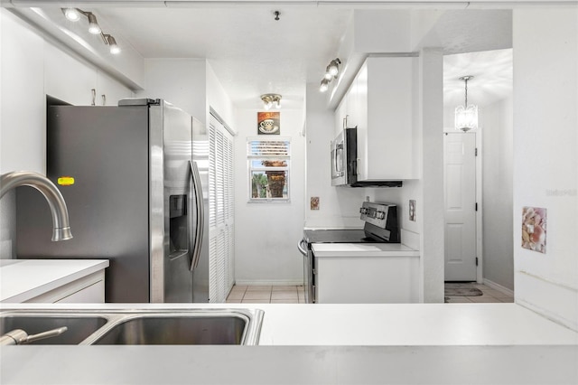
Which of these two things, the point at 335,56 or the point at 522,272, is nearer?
the point at 522,272

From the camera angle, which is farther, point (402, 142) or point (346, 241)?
point (346, 241)

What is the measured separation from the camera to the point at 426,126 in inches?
83.2

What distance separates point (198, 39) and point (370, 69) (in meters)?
1.44

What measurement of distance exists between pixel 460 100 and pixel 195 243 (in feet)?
12.5

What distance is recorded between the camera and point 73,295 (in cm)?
161

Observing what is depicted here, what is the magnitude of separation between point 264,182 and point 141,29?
2833 mm

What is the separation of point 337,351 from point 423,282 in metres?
1.61

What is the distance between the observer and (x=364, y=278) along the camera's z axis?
2211mm

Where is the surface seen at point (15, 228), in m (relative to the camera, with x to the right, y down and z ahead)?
(-1.55, 0.20, 1.93)

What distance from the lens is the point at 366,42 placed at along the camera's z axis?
215cm

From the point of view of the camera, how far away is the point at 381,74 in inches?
86.7

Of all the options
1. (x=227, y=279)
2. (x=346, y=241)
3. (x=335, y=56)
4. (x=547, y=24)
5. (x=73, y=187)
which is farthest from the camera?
(x=227, y=279)

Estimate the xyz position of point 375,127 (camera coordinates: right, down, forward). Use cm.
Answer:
(56, -42, 221)

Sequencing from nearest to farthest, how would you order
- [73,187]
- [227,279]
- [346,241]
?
[73,187]
[346,241]
[227,279]

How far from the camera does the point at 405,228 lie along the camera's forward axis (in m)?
2.45

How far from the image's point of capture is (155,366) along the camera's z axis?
63 cm

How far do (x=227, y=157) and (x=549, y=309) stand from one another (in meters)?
3.94

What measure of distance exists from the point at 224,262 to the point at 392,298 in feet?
8.08

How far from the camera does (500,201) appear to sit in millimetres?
4246

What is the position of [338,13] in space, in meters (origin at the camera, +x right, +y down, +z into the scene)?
(0.33, -1.20, 2.28)

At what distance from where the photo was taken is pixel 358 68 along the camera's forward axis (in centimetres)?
249

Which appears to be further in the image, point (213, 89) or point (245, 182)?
point (245, 182)
